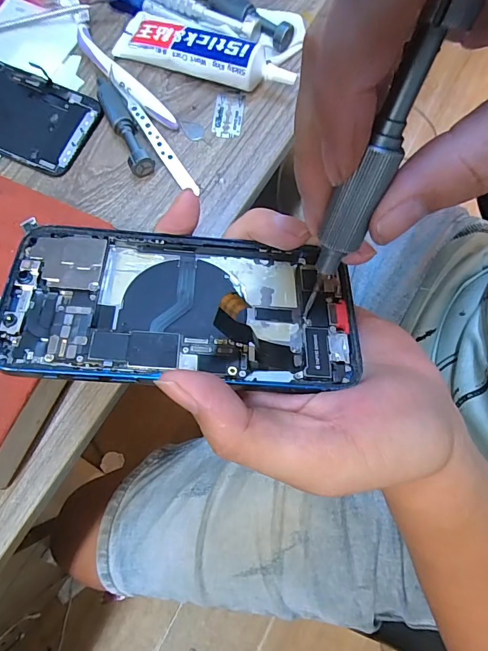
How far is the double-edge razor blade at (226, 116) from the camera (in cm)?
30.0
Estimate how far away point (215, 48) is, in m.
0.285
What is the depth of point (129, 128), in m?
0.282
